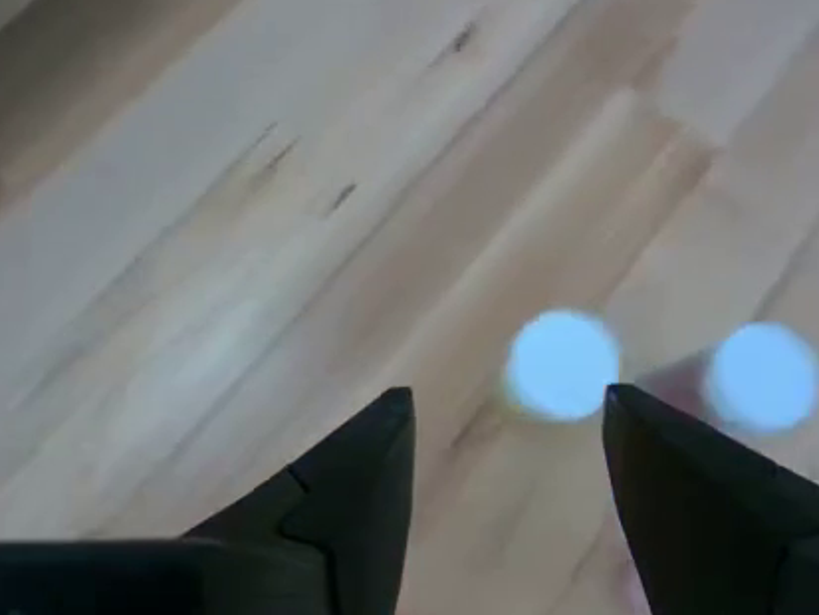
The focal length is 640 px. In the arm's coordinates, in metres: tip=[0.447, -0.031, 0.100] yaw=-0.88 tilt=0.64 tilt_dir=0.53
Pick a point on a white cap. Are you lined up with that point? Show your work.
White cap: pixel (764, 373)
Where the gripper would land if lowered straight down: (447, 452)
Gap right in the picture ≈ 0.070 m
Gap up in the picture ≈ 0.014 m
Picture right, in the arm's axes = (cos(yaw), sin(yaw)) = (cos(-0.88), sin(-0.88)) = (0.637, -0.771)
Picture up, in the arm's axes = (-sin(yaw), cos(yaw)) = (0.771, 0.637)
Move = gap right * picture right + gap up * picture up = 0.070 * (0.637, -0.771) + 0.014 * (0.771, 0.637) = (0.055, -0.045) m
Goal = tip + move = (0.447, -0.031) + (0.055, -0.045) = (0.502, -0.076) m
Length of the move = sqrt(0.055^2 + (-0.045)^2) = 0.071 m
Lined up (within 0.02 m)? 0.071 >= 0.02, so no
